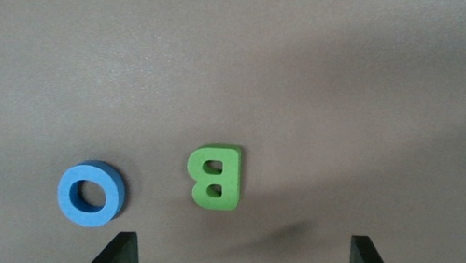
* **the small green letter at column 215, row 191 breadth:** 23 mm.
* **viewer distance to the small green letter at column 215, row 191:** 179 mm.
